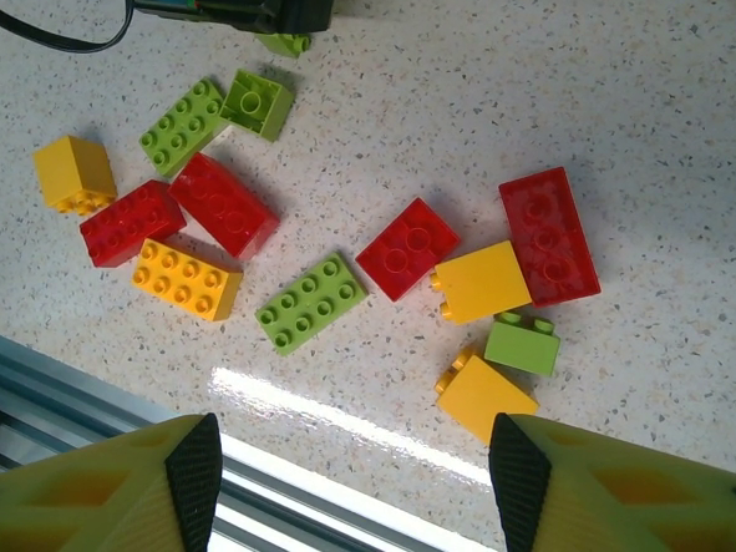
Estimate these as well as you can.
Question: Would denying that the red lego at column 549, row 243 is to the right of the long green brick at column 328, row 290 be a mistake?
Answer: yes

Question: Moving from the red lego at column 549, row 243 to the long green brick at column 328, row 290, does the horizontal pixel coordinate increase?
Answer: no

